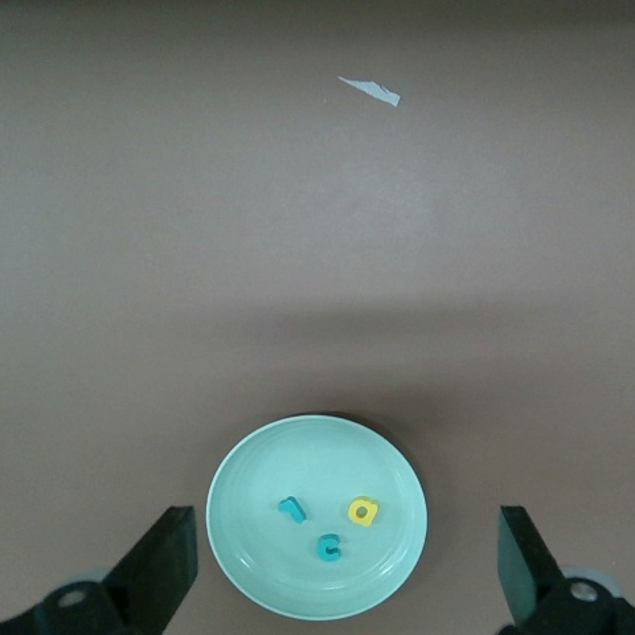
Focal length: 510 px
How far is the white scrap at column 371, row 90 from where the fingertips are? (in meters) ~0.371 m.
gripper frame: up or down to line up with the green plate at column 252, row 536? Down.
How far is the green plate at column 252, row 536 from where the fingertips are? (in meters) ~0.361 m.
